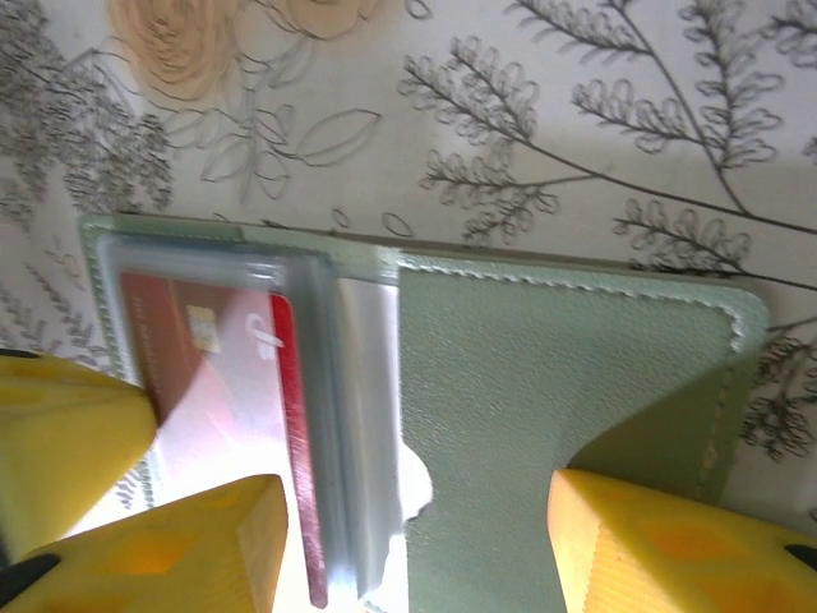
Which direction, left or right, would the red credit card located at 213,348 travel in this view if relocated farther from the gripper on the same side?
left
Which half of the picture (right or left) would you mask so that the red credit card located at 213,348 disappears?
left
